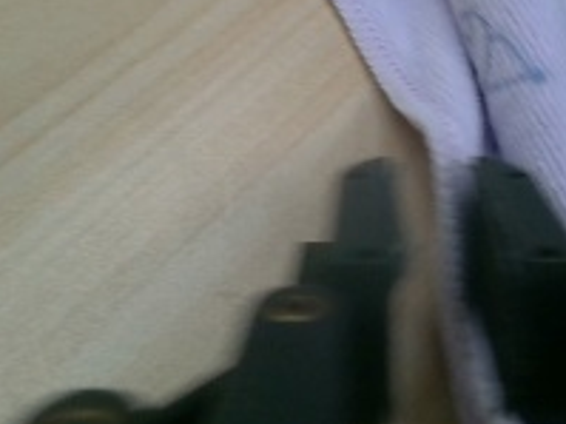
**Question:** Please report the distance between the lens and the point at <453, 229>. Round it.
**Answer:** about 0.10 m

**Question:** Given the point at <277, 55> and the point at <180, 340>, return the one closer to the camera.
**Answer:** the point at <180, 340>

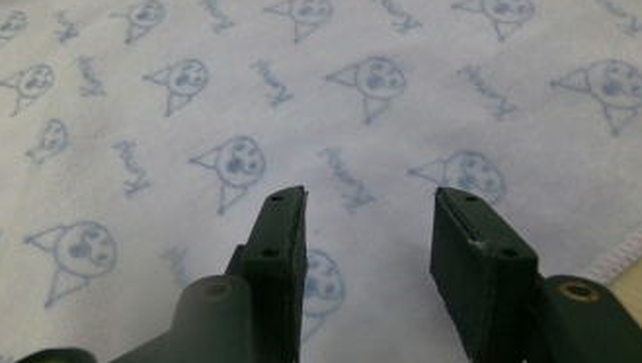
**Question:** Please report the distance between the lens and the point at <545, 242>. Round it.
**Answer:** about 0.13 m

**Question:** Given the point at <311, 120> and the point at <268, 22>, return the one closer to the camera.
**Answer:** the point at <311, 120>

